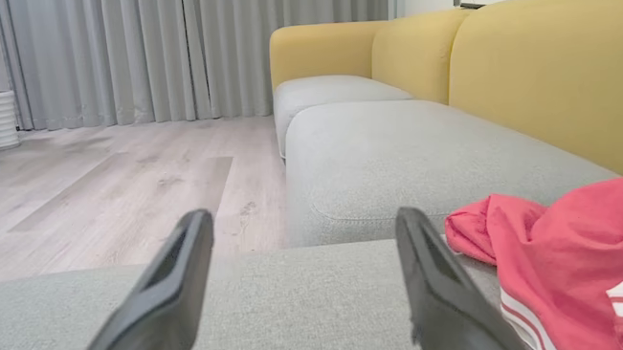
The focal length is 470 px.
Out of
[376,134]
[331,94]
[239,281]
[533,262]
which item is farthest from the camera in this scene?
[331,94]

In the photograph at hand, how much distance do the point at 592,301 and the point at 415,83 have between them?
72.69 inches

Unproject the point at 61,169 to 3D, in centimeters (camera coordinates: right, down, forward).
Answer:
(-128.1, -2.6, 236.5)

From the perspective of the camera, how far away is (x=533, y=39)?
118.4cm

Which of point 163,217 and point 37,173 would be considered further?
point 37,173

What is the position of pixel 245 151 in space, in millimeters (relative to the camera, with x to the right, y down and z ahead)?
(-360, -126, 2560)

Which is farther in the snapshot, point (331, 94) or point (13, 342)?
point (331, 94)

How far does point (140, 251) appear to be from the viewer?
4.572 ft

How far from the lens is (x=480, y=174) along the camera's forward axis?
776mm

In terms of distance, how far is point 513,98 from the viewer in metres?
1.280

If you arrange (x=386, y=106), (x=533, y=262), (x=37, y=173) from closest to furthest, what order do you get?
(x=533, y=262) < (x=386, y=106) < (x=37, y=173)

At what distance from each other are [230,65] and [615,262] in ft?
11.820

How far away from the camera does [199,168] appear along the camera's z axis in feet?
7.490

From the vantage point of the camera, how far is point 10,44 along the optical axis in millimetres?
3444

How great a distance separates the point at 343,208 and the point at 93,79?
3.430 meters

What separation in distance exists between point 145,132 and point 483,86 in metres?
2.475

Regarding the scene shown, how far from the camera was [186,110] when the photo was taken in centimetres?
371.2

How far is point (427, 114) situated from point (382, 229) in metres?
0.749

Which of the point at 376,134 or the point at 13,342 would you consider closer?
the point at 13,342

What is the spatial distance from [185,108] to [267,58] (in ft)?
2.496

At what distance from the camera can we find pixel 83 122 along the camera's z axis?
3641 mm

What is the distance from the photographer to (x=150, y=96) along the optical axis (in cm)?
365.7

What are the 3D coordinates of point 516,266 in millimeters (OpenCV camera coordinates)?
(144, 64, 328)
